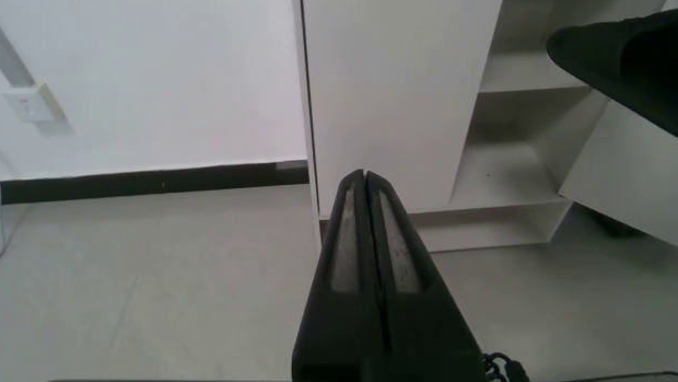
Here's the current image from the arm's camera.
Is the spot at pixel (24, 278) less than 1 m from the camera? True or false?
true

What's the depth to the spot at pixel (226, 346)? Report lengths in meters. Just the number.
0.538

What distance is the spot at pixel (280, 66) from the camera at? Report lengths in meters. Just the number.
0.642

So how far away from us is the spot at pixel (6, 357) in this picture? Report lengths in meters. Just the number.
0.530

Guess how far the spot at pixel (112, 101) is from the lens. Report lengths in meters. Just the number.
0.649

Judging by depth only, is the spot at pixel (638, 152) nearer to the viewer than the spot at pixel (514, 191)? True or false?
true

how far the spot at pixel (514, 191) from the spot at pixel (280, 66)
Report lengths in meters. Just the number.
0.462

